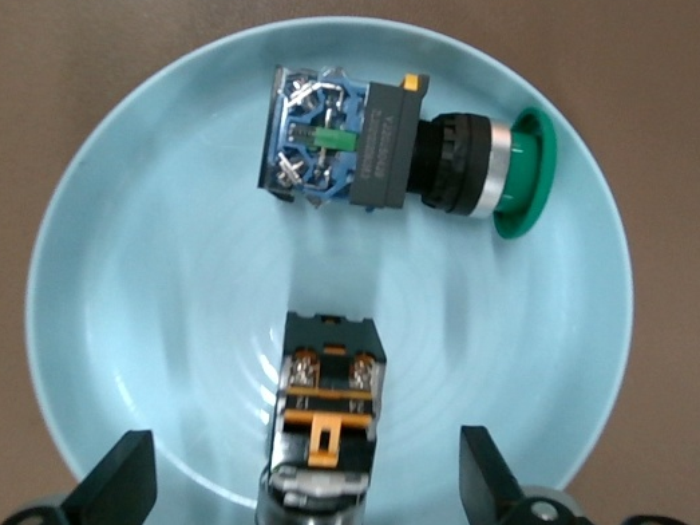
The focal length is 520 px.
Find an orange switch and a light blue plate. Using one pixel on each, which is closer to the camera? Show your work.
Orange switch: pixel (327, 431), depth ≈ 14.4 cm
Light blue plate: pixel (110, 318), depth ≈ 16.9 cm
Compare the depths: 14.4 < 16.9
Closer: orange switch
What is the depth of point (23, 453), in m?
0.179
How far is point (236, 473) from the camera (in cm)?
18.3
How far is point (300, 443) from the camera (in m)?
0.143
